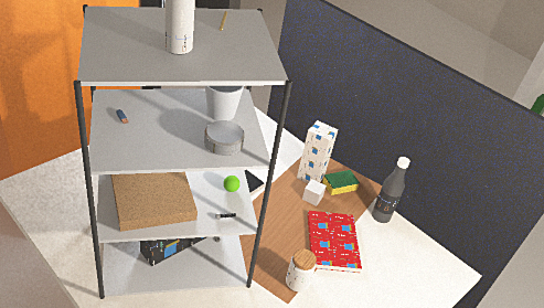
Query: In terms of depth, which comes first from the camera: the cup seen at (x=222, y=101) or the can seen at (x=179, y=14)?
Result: can
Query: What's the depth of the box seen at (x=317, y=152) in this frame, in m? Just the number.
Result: 1.62
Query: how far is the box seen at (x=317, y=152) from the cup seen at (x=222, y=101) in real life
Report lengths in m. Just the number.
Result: 0.55
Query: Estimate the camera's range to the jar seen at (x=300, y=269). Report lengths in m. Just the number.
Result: 1.33
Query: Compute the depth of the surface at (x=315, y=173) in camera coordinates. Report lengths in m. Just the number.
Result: 1.67
